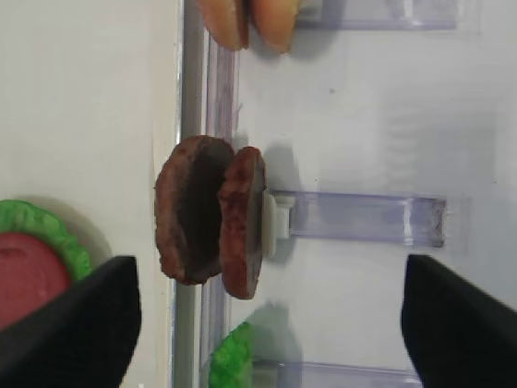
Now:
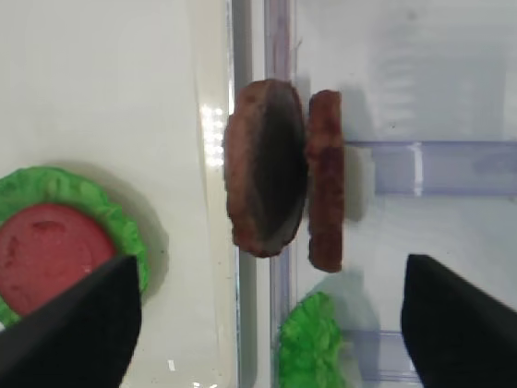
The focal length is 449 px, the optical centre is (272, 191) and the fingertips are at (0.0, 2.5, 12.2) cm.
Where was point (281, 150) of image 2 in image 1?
[209, 194]
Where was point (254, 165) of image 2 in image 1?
[179, 205]
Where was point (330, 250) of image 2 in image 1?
[236, 278]
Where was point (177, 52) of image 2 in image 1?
[138, 110]
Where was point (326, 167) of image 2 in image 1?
[232, 208]
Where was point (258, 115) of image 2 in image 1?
[186, 164]
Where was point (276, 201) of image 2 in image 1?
[201, 237]
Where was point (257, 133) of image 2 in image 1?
[184, 179]
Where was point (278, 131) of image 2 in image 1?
[204, 178]
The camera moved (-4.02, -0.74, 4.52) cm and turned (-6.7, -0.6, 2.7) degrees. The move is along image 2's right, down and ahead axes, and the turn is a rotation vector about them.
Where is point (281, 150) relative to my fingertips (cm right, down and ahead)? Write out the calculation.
In image 1: (209, 194)
Lens distortion: small
Corrected for the turn = (209, 194) rotated by (6.7, 0.6, -2.7) degrees = (212, 144)
Parallax in x = 212 − 281 = -69 px
Pixels from centre = 212 − 272 = -60 px
Depth = (focal length × move right − pixels from centre × move ahead) / parallax = (449 × (-4.02) − (-60) × 4.52) / (-69) = (-1804.98 − (-271.2)) / (-69) = -1533.78 / (-69) = 22.2 cm
Right of the camera = (x − centre x) × depth / focal length = (281 − 272) × 22.2 / 449 = 0.4 cm
Down from the camera = (y − centre y) × depth / focal length = (150 − 191) × 22.2 / 449 = -2.0 cm
Offset = (right, down, depth) − fingertips = (0.4, -2.0, 22.2) − (0.0, 2.5, 12.2) = (0.4, -4.5, 10.0) cm
If I closed now, would that point be between the fingertips? no
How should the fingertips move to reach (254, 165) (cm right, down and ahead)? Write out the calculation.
In image 1: (179, 205)
Lens distortion: small
Corrected for the turn = (179, 205) rotated by (6.7, 0.6, -2.7) degrees = (183, 157)
Parallax in x = 183 − 254 = -71 px
Pixels from centre = 183 − 272 = -89 px
Depth = (focal length × move right − pixels from centre × move ahead) / parallax = (449 × (-4.02) − (-89) × 4.52) / (-71) = (-1804.98 − (-402.28)) / (-71) = -1402.7 / (-71) = 19.8 cm
Right of the camera = (x − centre x) × depth / focal length = (254 − 272) × 19.8 / 449 = -0.8 cm
Down from the camera = (y − centre y) × depth / focal length = (165 − 191) × 19.8 / 449 = -1.1 cm
Offset = (right, down, depth) − fingertips = (-0.8, -1.1, 19.8) − (0.0, 2.5, 12.2) = (-0.8, -3.6, 7.6) cm
If I closed now, would that point be between the fingertips? no
